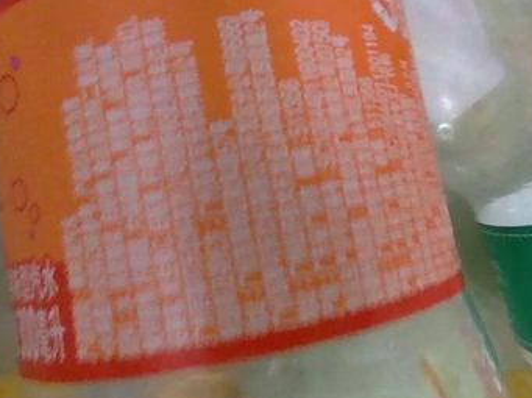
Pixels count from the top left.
Depth aside, aligning with the orange-labelled bottle at [228, 156] needs a move of 0.6 centimetres to the left and 4.2 centimetres up.
The estimated depth of the orange-labelled bottle at [228, 156] from the camera is 6.4 centimetres.
